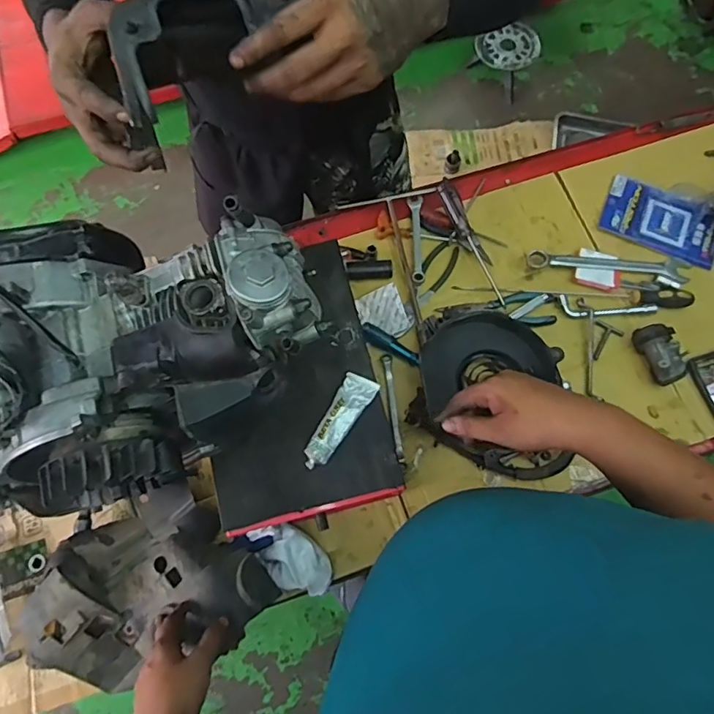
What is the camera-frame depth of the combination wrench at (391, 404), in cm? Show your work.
Edges: (385, 355), (400, 463)
Actual span across the view ~ 17.3 cm
Span in the image = sqrt((400 - 385)**2 + (463 - 355)**2) = 109 px
Focal length ~ 510 px
Depth = focal length * actual span / span in the image = 510 * 17.3 / 109 = 80.9 cm
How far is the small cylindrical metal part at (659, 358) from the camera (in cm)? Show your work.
Edges: (648, 325), (671, 383)
Actual span across the view ~ 9.9 cm
Span in the image = sqrt((671 - 648)**2 + (383 - 325)**2) = 62 px
Depth = focal length * actual span / span in the image = 510 * 9.9 / 62 = 81.4 cm
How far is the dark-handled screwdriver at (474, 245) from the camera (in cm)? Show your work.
Edges: (441, 181), (502, 307)
Actual span across the view ~ 23.6 cm
Span in the image = sqrt((502 - 441)**2 + (307 - 181)**2) = 140 px
Depth = focal length * actual span / span in the image = 510 * 23.6 / 140 = 86.0 cm
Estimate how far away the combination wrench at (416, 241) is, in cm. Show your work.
Edges: (415, 197), (416, 285)
Actual span across the view ~ 15.3 cm
Span in the image = sqrt((416 - 415)**2 + (285 - 197)**2) = 88 px
Depth = focal length * actual span / span in the image = 510 * 15.3 / 88 = 88.7 cm
